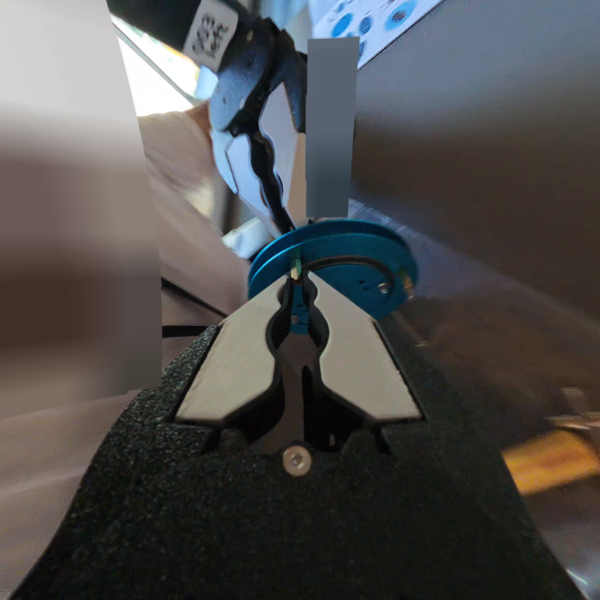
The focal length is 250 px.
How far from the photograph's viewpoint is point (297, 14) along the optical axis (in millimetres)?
510

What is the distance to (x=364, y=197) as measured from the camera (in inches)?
10.74

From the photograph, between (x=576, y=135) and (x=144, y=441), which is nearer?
(x=144, y=441)

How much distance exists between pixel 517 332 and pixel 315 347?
0.519ft

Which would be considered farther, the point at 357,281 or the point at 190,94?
the point at 190,94

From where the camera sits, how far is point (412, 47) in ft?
0.96

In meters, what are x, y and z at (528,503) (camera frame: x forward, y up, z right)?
(0.136, -0.110, 0.124)

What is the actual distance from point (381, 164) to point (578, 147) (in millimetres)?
149

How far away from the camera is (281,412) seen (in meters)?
0.08

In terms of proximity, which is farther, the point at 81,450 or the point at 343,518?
the point at 81,450

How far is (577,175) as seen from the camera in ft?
0.54

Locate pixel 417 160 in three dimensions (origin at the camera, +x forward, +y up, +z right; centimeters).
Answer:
(24.5, 13.6, 11.4)

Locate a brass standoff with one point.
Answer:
(296, 267)

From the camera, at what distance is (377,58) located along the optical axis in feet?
1.07

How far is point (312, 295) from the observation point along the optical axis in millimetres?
115

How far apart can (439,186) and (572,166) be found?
3.18 inches

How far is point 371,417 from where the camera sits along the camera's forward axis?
0.208ft

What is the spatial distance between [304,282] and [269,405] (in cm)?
6.8
